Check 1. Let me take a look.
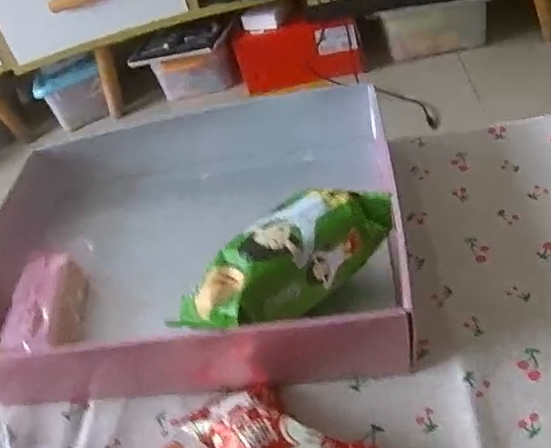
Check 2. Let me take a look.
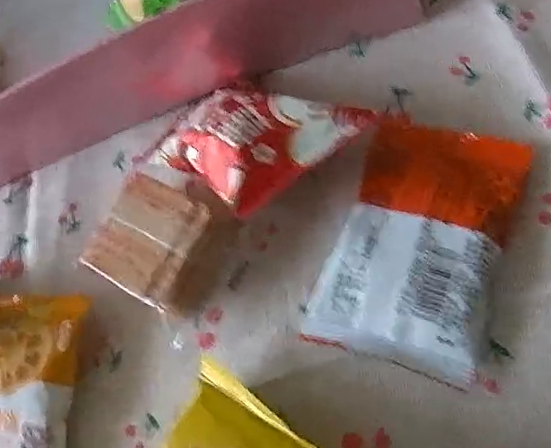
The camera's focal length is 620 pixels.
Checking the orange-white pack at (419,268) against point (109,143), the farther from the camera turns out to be point (109,143).
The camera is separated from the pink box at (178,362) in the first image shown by 28.4 cm.
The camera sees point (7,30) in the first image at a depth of 108.7 cm.
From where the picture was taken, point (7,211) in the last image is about 24.4 cm away.
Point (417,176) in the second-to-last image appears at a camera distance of 38.7 cm.
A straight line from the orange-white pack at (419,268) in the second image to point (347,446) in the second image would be 5.3 cm long.
